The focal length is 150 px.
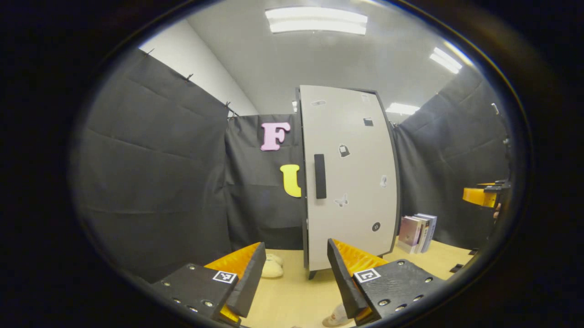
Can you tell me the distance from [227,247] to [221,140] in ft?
3.797

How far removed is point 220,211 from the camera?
110.6 cm

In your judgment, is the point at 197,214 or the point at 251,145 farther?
the point at 251,145

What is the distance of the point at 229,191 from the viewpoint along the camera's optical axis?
1.224 metres

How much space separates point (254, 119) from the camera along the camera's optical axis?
1.465 metres

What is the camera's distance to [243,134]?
1397 millimetres

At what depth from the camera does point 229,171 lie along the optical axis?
1.275 metres

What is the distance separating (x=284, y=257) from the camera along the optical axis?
0.745m

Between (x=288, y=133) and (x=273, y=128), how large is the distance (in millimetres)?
161

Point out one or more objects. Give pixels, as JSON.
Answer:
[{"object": "black vertical bar handle", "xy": [320, 176]}, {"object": "light wooden tabletop", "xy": [292, 296]}, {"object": "flat door", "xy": [351, 181]}]

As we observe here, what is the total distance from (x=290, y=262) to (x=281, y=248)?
1.470 ft

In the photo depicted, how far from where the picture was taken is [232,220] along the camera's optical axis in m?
1.152

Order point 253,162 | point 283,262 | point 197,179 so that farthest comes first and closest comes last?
point 253,162 > point 197,179 > point 283,262

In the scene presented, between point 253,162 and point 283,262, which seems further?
point 253,162

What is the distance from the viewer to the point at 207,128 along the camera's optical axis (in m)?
1.100

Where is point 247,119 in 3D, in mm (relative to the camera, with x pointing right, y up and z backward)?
(-473, 567, -1460)

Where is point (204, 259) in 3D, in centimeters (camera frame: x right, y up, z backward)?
(-66.4, -82.4, -73.9)

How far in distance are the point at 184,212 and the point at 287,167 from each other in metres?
0.931
